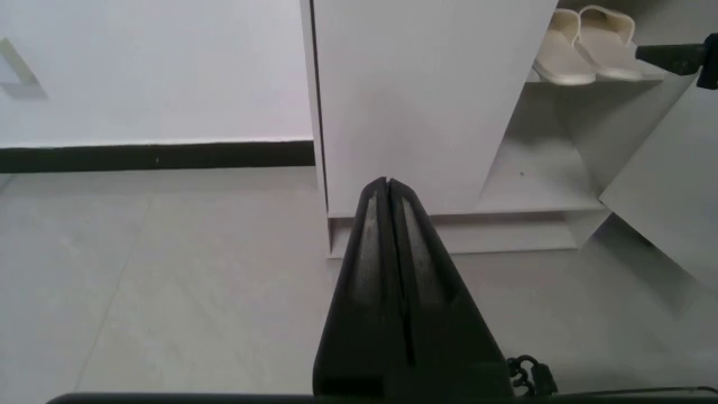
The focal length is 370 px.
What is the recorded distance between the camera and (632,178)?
0.55 meters

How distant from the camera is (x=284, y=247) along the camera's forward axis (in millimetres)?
709

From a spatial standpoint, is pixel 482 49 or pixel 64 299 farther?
pixel 64 299

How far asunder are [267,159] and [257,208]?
11.7 centimetres

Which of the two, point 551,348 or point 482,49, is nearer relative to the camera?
point 482,49

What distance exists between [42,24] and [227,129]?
1.065 feet

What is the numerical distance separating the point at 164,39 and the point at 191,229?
0.35 metres

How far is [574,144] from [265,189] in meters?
0.62

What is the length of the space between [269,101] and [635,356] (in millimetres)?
792

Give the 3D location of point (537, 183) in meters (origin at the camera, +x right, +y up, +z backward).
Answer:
(0.317, 0.041, -0.625)

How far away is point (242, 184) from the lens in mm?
796

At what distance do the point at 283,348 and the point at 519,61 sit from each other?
529 mm

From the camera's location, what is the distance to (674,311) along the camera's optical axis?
2.132ft

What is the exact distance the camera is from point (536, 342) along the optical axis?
61.1 centimetres

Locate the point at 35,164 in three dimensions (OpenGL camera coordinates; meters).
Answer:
(-0.680, 0.092, -0.777)

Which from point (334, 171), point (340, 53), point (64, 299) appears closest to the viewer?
point (340, 53)

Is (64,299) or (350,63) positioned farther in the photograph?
(64,299)

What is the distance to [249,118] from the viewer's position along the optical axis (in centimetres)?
74.4

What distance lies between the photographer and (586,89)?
633mm

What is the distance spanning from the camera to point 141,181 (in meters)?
0.79

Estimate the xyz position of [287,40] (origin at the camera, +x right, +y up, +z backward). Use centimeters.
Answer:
(-11.5, 28.8, -63.2)

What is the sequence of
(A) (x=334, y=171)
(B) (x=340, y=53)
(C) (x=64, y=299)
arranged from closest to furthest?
(B) (x=340, y=53)
(A) (x=334, y=171)
(C) (x=64, y=299)

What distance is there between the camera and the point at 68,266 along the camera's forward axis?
2.198ft
